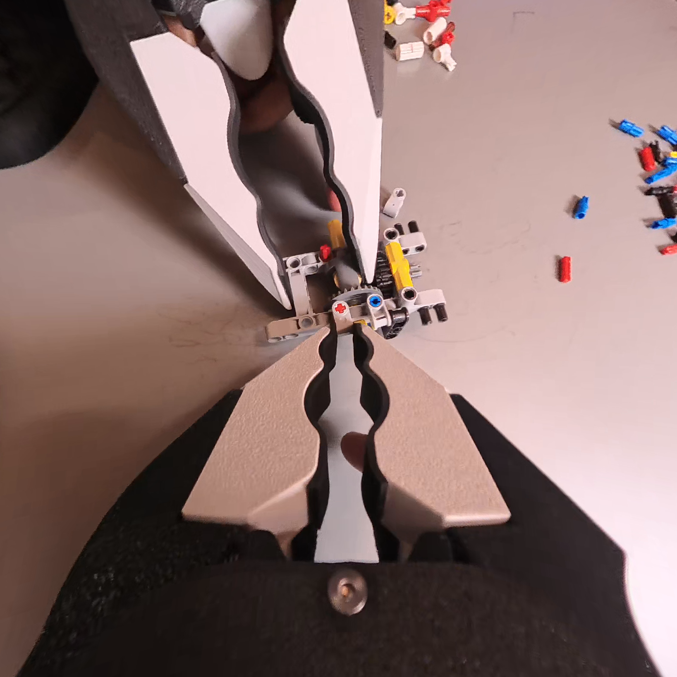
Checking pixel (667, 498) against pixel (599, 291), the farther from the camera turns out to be pixel (599, 291).
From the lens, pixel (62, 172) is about 19 centimeters away.
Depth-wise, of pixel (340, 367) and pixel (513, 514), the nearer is pixel (513, 514).
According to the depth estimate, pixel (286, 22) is 12 centimeters from the camera.
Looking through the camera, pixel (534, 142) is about 22 centimeters away.
